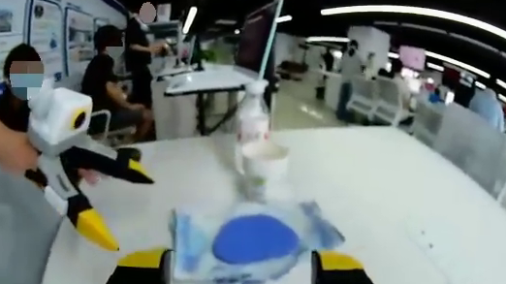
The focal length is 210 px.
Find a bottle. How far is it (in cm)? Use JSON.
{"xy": [252, 114], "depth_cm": 34.0}
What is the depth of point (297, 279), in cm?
20.4
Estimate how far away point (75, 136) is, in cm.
18.8
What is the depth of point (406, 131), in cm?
180.4
